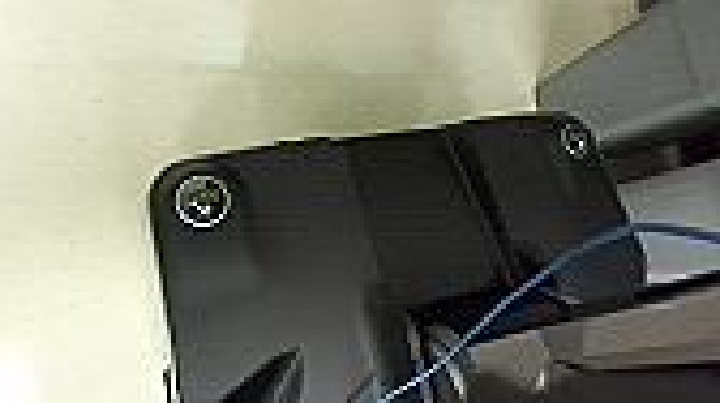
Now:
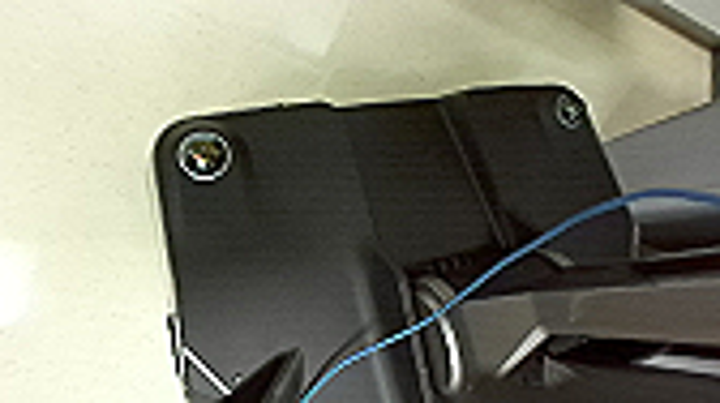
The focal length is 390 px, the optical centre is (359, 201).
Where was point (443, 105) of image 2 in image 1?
[447, 135]
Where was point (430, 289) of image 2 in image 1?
[438, 338]
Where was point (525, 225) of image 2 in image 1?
[531, 259]
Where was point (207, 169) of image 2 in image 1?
[206, 214]
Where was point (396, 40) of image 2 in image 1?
[395, 60]
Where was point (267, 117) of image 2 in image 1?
[267, 156]
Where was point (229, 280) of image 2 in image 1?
[230, 332]
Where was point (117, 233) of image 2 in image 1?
[112, 267]
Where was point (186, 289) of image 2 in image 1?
[183, 343]
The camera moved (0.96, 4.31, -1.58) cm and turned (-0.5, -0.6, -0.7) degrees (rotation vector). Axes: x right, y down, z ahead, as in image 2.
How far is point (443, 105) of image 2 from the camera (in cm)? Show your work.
In image 1: (447, 135)
Lens distortion: small
Without the rotation = (447, 135) rotated by (0.5, 0.6, 0.7) degrees = (452, 132)
Parallax in y = 132 − 105 = 27 px
Pixels from centre = 132 − 201 = -69 px
Depth = (focal length × move down − pixels from centre × move ahead) ÷ parallax = (390 × 4.31 − (-69) × (-1.58)) ÷ 27 = (1680.9 − 109.02) ÷ 27 = 1571.88 ÷ 27 = 58.2 cm
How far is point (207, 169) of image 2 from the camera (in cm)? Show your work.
In image 1: (206, 214)
Lens distortion: small
Without the rotation = (206, 214) rotated by (0.5, 0.6, 0.7) degrees = (211, 209)
Parallax in y = 209 − 169 = 40 px
Pixels from centre = 209 − 201 = 8 px
Depth = (focal length × move down − pixels from centre × move ahead) ÷ parallax = (390 × 4.31 − 8 × (-1.58)) ÷ 40 = (1680.9 − (-12.64)) ÷ 40 = 1693.54 ÷ 40 = 42.3 cm
